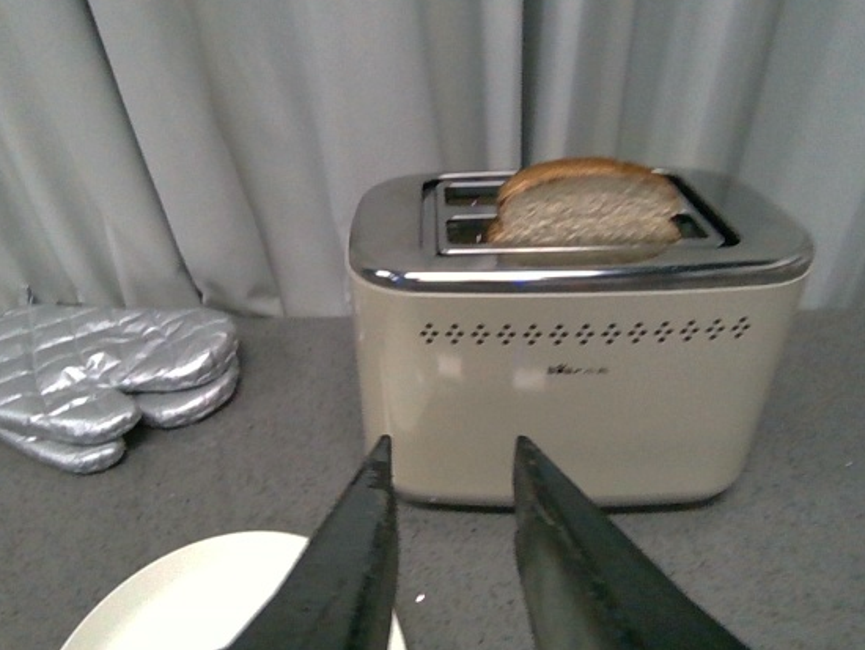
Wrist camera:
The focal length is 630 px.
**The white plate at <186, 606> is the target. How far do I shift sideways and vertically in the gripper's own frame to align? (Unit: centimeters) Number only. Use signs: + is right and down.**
[-12.2, +25.2]

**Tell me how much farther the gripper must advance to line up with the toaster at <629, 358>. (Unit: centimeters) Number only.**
19.8

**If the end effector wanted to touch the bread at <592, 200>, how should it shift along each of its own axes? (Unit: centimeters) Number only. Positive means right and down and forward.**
[+9.9, +4.5, +24.0]

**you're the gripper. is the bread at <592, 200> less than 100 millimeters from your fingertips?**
no

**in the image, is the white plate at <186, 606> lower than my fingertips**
yes

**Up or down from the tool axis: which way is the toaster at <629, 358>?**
down

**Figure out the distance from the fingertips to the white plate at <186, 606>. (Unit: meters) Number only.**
0.315

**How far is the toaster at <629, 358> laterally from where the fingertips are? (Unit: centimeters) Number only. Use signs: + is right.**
+11.9

